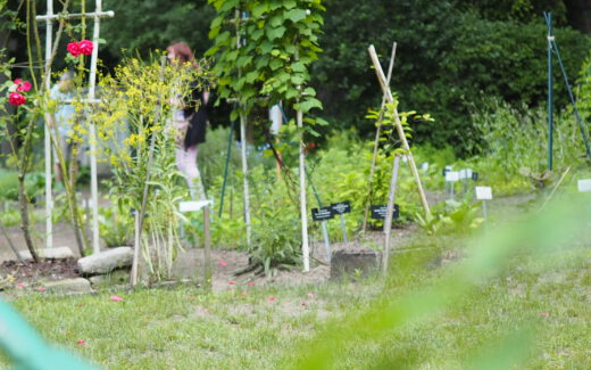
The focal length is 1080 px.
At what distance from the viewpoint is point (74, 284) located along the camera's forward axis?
6598mm

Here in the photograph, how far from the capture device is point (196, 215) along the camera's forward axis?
26.2 feet

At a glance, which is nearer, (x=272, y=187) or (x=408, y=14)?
(x=272, y=187)

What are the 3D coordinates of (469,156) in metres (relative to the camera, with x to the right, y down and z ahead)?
(2.04, -0.33, 12.94)

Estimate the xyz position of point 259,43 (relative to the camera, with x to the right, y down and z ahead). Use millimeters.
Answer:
(-244, -953, 7316)

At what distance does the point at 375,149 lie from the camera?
7.70m

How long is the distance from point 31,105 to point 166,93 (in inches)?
58.4

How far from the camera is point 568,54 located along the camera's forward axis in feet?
44.3

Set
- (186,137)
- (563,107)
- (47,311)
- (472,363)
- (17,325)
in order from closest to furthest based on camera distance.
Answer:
(472,363) < (17,325) < (47,311) < (186,137) < (563,107)

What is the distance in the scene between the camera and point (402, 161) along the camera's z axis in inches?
377

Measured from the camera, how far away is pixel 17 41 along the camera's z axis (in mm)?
19858

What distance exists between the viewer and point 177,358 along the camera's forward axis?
4.88m

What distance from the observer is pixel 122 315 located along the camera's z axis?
5.63 meters

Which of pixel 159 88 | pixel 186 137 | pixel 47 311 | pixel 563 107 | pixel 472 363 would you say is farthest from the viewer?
pixel 563 107

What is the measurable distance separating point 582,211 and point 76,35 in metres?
8.15

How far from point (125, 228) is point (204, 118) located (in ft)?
4.95

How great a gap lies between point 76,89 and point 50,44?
0.36 meters

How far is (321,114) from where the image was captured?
14.5 meters

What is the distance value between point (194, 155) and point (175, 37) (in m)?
6.17

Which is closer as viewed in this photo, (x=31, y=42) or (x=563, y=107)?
(x=31, y=42)

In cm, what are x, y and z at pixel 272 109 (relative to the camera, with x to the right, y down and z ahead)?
(-18, -57, 826)

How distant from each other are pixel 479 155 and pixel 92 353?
8.08m

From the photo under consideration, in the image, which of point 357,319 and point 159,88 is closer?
point 357,319
